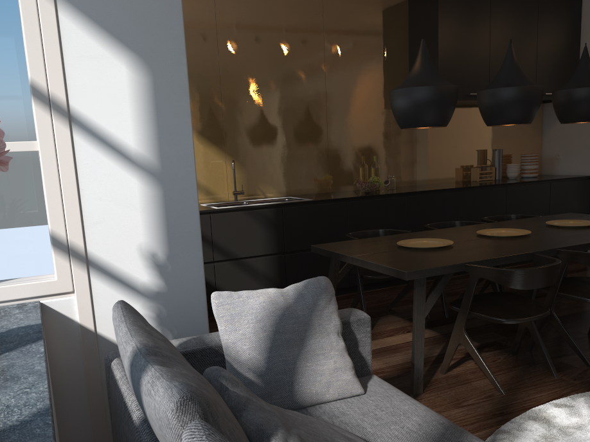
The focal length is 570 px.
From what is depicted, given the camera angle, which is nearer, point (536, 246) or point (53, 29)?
point (53, 29)

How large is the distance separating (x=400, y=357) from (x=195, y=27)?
3.35 meters

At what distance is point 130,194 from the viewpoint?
7.22ft

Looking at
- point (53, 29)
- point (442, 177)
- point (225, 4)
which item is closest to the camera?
point (53, 29)

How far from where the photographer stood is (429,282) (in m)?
5.49

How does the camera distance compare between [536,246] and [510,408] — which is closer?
[510,408]

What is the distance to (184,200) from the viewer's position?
2.29 metres

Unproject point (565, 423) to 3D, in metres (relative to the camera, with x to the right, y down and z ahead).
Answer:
(1.25, 0.93, 2.56)

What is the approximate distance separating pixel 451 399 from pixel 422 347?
30cm

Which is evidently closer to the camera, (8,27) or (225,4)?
(225,4)

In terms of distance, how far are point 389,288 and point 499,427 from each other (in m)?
2.78

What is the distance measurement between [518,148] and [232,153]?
357 centimetres

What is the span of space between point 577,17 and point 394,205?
3.17m

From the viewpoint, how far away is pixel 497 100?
144 inches

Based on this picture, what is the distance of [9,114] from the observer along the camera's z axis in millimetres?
19164

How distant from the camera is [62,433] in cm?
216

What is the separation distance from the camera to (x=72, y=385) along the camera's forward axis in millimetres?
2162

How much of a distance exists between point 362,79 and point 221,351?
4379mm

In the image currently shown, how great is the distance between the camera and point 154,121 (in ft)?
7.27

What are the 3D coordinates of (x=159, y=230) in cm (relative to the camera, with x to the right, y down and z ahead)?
(-54, 4, 226)

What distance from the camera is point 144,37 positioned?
85.8 inches

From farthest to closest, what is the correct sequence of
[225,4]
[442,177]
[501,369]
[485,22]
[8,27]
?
[8,27]
[442,177]
[485,22]
[225,4]
[501,369]

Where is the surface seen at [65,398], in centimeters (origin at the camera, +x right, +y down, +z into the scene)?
(-89, 69, 216)
